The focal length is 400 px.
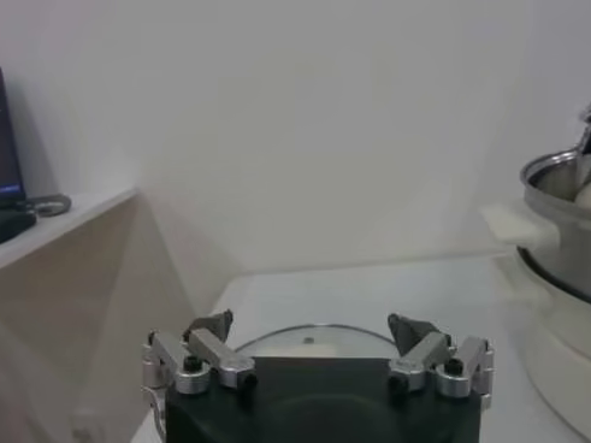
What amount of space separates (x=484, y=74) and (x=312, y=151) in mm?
300

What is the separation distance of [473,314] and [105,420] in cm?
96.7

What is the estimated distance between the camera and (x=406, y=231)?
71.6 cm

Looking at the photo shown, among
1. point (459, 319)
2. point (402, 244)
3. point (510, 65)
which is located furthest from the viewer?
point (402, 244)

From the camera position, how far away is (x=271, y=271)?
791 millimetres

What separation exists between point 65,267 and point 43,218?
0.954 ft

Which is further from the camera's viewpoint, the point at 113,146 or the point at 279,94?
the point at 113,146

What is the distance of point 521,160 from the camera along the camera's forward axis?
64.6 centimetres

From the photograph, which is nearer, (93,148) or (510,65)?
(510,65)

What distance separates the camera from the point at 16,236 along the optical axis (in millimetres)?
572

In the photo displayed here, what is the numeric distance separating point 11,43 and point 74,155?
226mm

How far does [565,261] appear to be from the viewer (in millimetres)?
311

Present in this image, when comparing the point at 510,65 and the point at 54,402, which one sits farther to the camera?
the point at 54,402

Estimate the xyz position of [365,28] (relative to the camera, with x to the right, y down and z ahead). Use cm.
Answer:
(11.1, -30.6, 62.7)

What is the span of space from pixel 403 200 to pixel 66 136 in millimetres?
661

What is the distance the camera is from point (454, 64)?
621 mm

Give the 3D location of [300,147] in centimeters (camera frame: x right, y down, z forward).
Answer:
(0.9, -13.1, 70.3)

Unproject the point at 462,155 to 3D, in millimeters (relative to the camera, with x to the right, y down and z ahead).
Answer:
(280, -110, 660)

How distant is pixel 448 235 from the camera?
705mm

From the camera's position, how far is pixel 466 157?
2.164 ft

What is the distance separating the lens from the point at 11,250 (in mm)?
521

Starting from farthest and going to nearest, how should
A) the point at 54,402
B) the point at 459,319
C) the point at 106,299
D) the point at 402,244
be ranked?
the point at 54,402
the point at 106,299
the point at 402,244
the point at 459,319

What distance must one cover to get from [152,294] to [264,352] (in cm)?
43.0
